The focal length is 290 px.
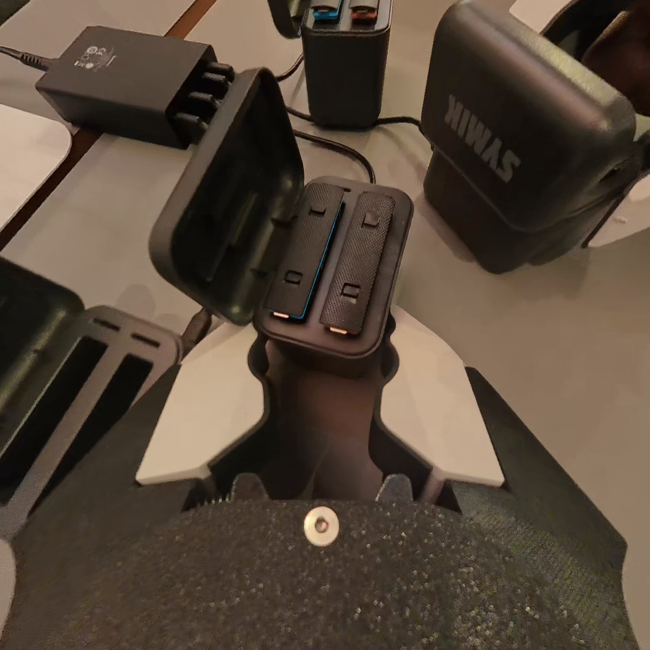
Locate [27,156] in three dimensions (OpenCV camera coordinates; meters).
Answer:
(-0.208, -0.118, 0.204)

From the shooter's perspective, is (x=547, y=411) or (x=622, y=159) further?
(x=547, y=411)

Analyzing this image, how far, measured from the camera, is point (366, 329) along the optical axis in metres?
0.10

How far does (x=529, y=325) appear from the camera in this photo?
148 millimetres

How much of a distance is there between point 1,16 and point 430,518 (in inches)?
108.51

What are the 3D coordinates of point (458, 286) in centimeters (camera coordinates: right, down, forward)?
(7.4, -2.1, 15.7)

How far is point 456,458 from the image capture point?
64 mm

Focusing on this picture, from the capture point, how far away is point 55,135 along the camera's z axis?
20.9 centimetres

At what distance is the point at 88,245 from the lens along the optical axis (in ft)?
0.59

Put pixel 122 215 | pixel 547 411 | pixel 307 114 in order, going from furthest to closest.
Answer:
pixel 307 114, pixel 122 215, pixel 547 411

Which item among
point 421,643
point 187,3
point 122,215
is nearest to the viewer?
point 421,643

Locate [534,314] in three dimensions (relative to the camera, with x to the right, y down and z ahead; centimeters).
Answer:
(11.0, -0.5, 15.0)

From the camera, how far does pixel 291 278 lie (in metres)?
0.10

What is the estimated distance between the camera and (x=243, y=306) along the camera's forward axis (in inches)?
4.05

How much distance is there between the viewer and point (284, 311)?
0.321ft

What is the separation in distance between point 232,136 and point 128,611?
0.10 m

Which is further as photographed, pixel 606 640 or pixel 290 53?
pixel 290 53

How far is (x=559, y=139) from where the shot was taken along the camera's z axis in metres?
0.08

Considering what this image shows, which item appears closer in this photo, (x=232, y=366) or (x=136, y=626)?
(x=136, y=626)

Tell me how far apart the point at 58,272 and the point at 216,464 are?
0.19 m

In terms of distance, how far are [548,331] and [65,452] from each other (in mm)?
210

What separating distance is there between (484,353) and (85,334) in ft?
0.57

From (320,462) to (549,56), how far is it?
0.529ft
